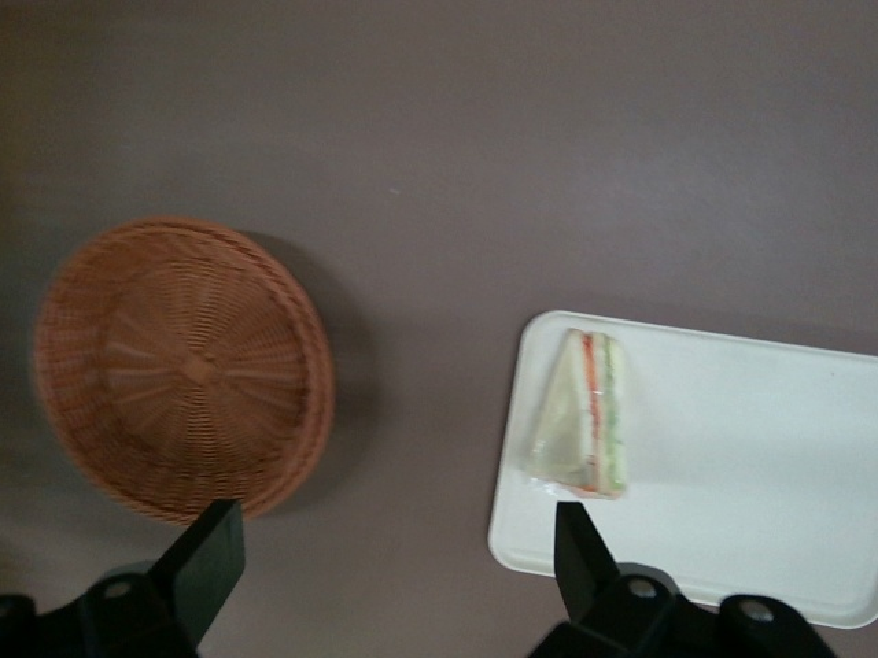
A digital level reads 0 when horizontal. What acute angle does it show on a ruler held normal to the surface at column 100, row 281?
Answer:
around 35 degrees
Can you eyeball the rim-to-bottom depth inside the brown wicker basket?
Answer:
around 45mm
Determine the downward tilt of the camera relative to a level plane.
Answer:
around 79 degrees
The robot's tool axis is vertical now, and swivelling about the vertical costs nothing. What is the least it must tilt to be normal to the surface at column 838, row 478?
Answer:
around 0 degrees
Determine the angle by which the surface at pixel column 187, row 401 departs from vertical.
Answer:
around 89 degrees
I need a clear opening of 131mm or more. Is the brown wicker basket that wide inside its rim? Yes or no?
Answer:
yes
